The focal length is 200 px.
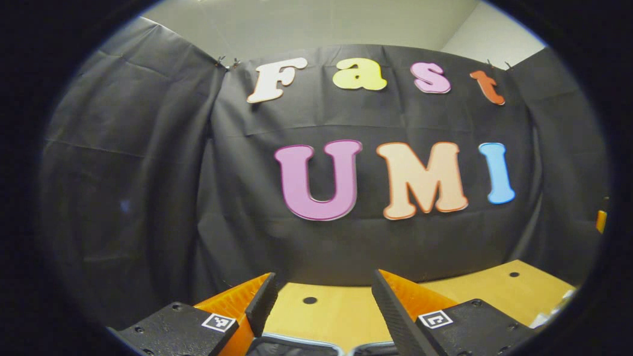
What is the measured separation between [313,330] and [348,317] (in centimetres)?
12.1

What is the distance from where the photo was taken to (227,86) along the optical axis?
0.80 meters

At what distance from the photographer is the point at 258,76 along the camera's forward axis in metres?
0.80

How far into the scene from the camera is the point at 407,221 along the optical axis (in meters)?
0.60

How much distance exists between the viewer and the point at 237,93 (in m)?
0.80

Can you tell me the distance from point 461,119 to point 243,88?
3.278ft

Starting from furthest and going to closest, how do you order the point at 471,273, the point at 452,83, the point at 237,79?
the point at 237,79
the point at 452,83
the point at 471,273

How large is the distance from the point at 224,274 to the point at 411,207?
828 mm

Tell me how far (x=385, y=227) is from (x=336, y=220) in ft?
0.58

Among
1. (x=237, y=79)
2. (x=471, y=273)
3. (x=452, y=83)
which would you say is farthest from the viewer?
(x=237, y=79)

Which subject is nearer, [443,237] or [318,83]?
[443,237]

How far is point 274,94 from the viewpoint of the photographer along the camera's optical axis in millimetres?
767

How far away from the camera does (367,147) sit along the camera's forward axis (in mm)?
657

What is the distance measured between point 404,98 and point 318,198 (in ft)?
1.86

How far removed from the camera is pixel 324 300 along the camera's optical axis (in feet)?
1.78

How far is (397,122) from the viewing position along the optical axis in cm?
65.2

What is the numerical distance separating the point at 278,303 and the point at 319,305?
14.4 centimetres

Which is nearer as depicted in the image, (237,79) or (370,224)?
(370,224)

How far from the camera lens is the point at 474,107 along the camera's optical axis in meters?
0.59

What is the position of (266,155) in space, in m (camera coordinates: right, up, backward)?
(-0.193, 0.102, -0.730)

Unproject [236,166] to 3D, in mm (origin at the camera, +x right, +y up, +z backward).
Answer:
(-325, 58, -738)

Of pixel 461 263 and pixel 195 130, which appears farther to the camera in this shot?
pixel 195 130

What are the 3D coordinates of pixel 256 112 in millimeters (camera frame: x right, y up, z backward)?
(-260, 325, -768)
